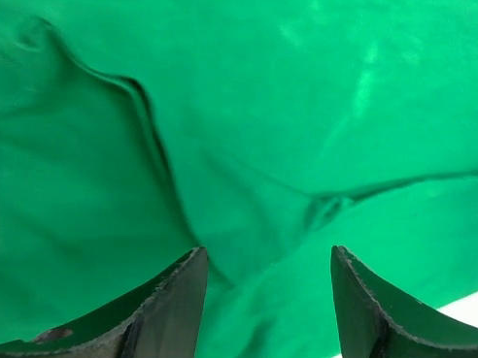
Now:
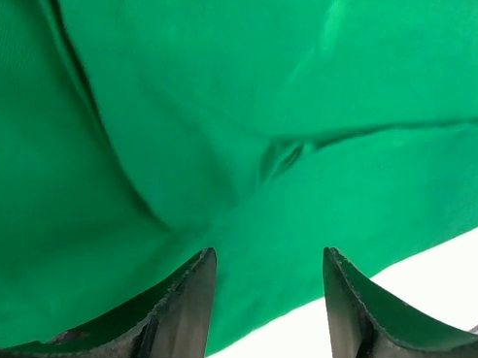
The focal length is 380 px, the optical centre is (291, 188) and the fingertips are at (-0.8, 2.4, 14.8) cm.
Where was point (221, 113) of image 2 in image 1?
[269, 176]
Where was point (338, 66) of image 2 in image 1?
[370, 128]
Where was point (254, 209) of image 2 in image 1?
[299, 259]
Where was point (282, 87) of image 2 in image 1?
[320, 151]
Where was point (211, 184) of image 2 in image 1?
[261, 239]
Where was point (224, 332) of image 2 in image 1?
out of view
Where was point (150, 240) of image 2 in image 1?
[211, 287]
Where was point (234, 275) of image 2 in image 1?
[282, 321]
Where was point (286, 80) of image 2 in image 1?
[323, 144]
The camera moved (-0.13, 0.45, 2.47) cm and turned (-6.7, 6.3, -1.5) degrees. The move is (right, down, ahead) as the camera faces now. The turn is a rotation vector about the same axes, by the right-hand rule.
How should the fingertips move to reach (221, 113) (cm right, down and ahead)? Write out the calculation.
Same point in image 1: (269, 176)
Lens distortion: small
Corrected for the turn = (269, 176) rotated by (6.7, -6.3, 1.5) degrees = (227, 130)
Parallax in y = 130 - 113 = 17 px
Pixels from centre = 130 - 188 = -58 px
Depth = (focal length · move down - pixels from centre · move ahead) / parallax = (380 · 0.45 - (-58) · 2.47) / 17 = (171 - (-143.26)) / 17 = 314.26 / 17 = 18.5 cm
Right of the camera = (x - centre x) · depth / focal length = (221 - 291) · 18.5 / 380 = -3.4 cm
Down from the camera = (y - centre y) · depth / focal length = (113 - 188) · 18.5 / 380 = -3.7 cm
From the fingertips = (right, down, depth) - fingertips = (-3.4, -3.7, 18.5) - (-0.8, 2.4, 14.8) = (-2.6, -6.1, 3.7) cm
Between the fingers? no
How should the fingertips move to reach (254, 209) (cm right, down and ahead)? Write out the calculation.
Same point in image 1: (299, 259)
Lens distortion: small
Corrected for the turn = (299, 259) rotated by (6.7, -6.3, 1.5) degrees = (256, 214)
Parallax in y = 214 - 209 = 5 px, too small to triangulate
Depth ≈ 20.7 cm
Right of the camera = (x - centre x) · depth / focal length = (254 - 291) · 20.7 / 380 = -2.0 cm
Down from the camera = (y - centre y) · depth / focal length = (209 - 188) · 20.7 / 380 = 1.1 cm
From the fingertips = (right, down, depth) - fingertips = (-2.0, 1.1, 20.7) - (-0.8, 2.4, 14.8) = (-1.2, -1.3, 5.9) cm
Between the fingers? no
